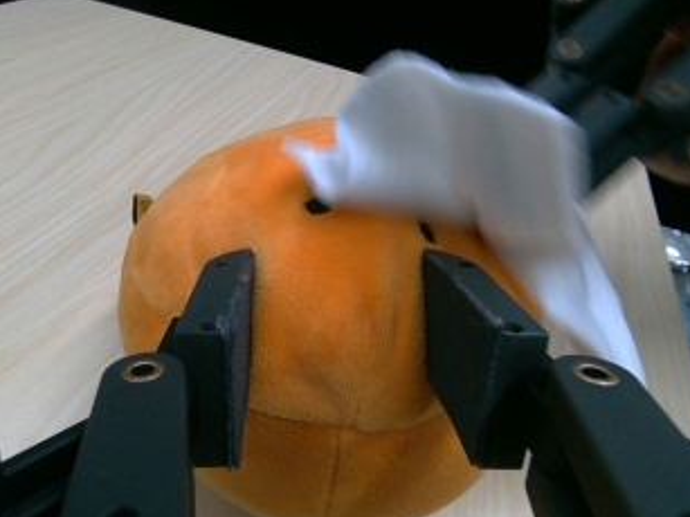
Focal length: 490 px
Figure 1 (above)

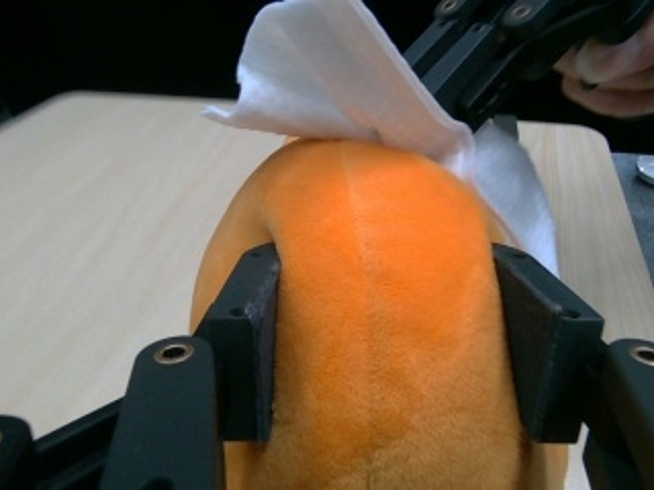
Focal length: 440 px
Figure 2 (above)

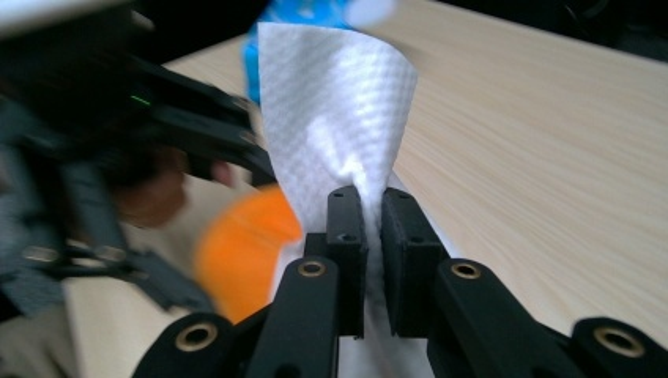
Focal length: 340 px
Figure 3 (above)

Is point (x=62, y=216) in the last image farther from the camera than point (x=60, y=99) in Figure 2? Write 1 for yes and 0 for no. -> 0
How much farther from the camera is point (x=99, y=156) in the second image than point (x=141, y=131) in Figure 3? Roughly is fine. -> 260 mm.
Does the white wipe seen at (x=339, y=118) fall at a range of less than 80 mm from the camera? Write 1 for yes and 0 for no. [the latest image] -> 0
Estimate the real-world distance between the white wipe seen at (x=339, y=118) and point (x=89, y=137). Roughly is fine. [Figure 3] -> 109 mm.
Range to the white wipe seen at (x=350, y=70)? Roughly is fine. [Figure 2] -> 92 mm.
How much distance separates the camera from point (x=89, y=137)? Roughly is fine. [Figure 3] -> 142 mm.
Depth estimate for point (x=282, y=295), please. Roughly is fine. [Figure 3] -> 62 mm.
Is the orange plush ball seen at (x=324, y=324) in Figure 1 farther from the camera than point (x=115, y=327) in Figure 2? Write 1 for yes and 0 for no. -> 0
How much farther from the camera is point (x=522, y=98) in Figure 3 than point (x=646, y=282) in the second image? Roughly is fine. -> 106 mm.
